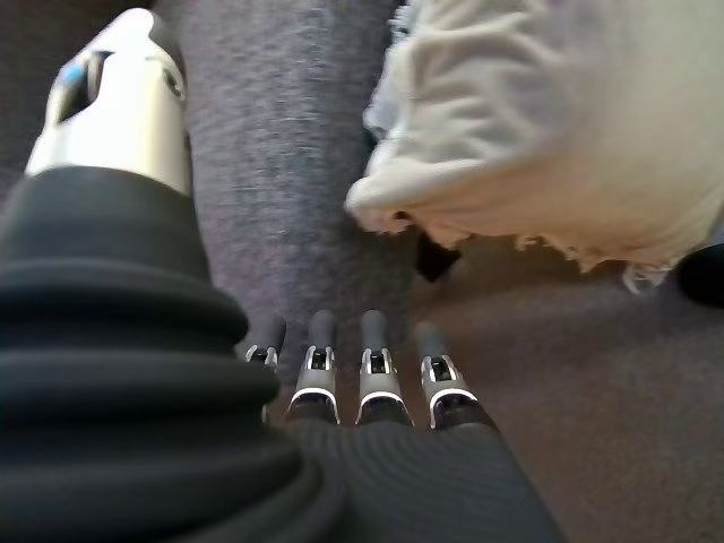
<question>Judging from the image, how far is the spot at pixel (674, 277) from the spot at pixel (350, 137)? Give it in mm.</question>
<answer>Approximately 426 millimetres</answer>
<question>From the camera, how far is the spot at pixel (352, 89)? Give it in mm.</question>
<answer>Approximately 220 millimetres</answer>
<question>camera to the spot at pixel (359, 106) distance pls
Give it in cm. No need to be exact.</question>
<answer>Approximately 22 centimetres</answer>
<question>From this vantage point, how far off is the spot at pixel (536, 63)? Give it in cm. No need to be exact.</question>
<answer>Approximately 17 centimetres</answer>
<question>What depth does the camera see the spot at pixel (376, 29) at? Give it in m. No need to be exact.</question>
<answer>Approximately 0.22 metres</answer>
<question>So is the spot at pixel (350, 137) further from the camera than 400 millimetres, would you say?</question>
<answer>No</answer>
